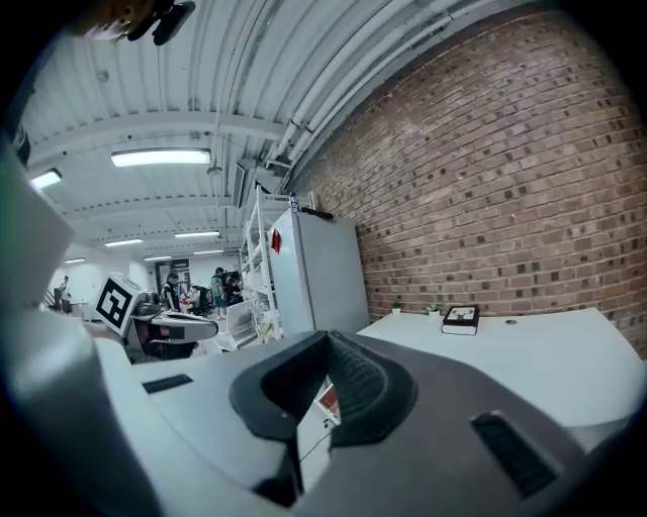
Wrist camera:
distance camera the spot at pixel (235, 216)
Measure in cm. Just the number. 363
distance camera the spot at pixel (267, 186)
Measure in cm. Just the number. 212
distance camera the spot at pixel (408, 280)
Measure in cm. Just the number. 93
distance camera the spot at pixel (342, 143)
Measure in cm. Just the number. 126
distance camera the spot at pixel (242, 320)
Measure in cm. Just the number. 168
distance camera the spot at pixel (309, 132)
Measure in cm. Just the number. 125
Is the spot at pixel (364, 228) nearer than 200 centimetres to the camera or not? yes
